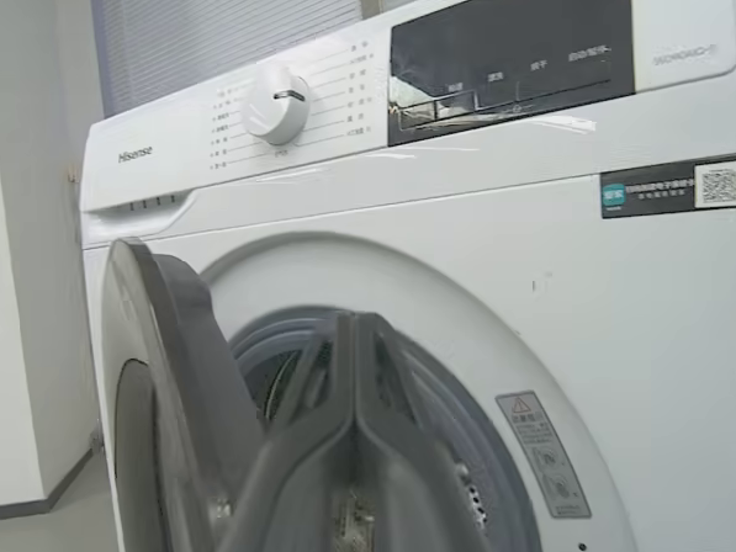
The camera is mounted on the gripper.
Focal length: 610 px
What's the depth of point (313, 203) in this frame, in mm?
About 422 mm.
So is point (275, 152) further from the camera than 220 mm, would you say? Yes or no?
Yes.
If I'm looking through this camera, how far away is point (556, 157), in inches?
About 12.8 in.
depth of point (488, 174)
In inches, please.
About 13.7 in.
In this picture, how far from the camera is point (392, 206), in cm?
About 38.6 cm.
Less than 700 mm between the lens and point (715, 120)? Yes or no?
Yes.
